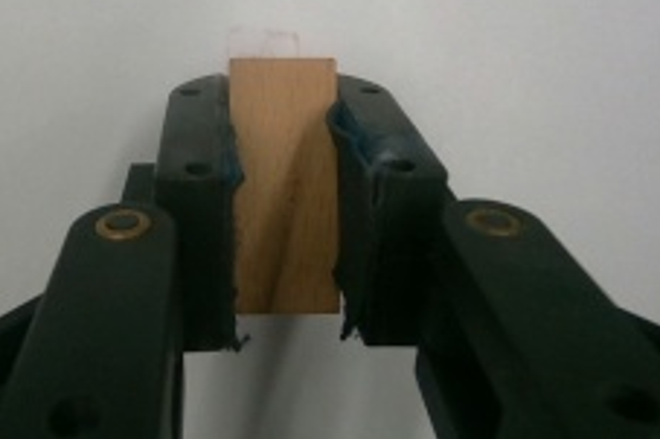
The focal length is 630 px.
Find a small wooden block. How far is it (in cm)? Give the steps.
Location: (280, 91)
Endpoints: (283, 58), (286, 311)
Size in the image = sqrt((286 - 283)^2 + (311 - 58)^2) = 253 px
True size ≈ 3.9 cm
Distance = focal length * true size / size in the image = 630 * 3.9 / 253 = 9.7 cm
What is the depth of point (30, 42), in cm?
10.8
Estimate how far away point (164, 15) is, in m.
0.110
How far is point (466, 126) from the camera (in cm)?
11.2
